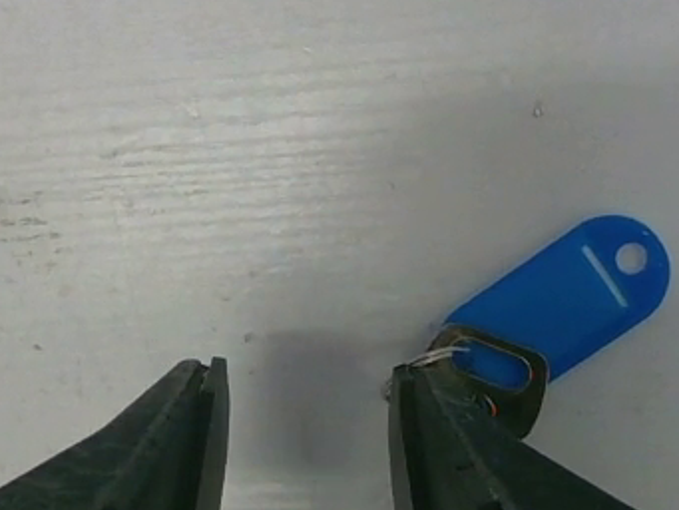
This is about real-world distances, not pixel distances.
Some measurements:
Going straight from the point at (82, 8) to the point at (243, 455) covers 9.5 centimetres.
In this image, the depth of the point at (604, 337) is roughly 16.5 centimetres.
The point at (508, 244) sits 16.7 centimetres from the camera.
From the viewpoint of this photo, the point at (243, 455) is 17.6 centimetres away.
